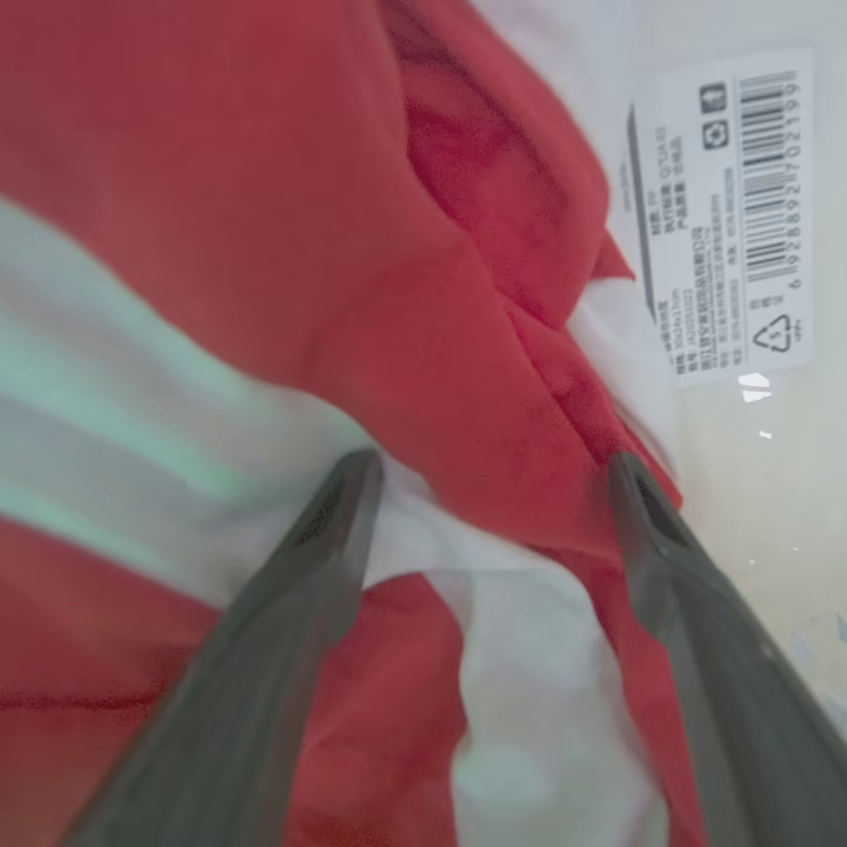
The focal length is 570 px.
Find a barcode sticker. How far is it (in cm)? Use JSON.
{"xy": [720, 119], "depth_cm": 12.1}
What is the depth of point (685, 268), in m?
0.131
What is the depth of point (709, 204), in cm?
12.7
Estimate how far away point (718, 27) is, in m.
0.114
